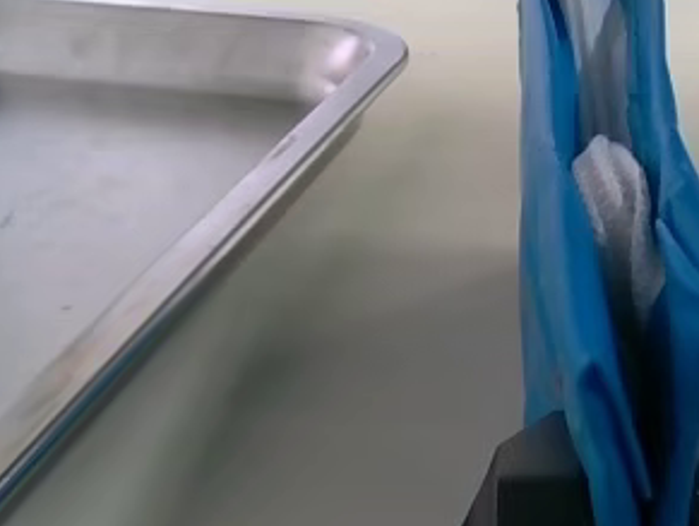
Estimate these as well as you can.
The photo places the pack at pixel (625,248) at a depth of 8.1 centimeters.
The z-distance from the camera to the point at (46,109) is 35.1 centimeters.
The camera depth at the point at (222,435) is 19.6 centimeters.
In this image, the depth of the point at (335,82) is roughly 33.3 centimeters.
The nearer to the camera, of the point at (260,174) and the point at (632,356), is the point at (632,356).
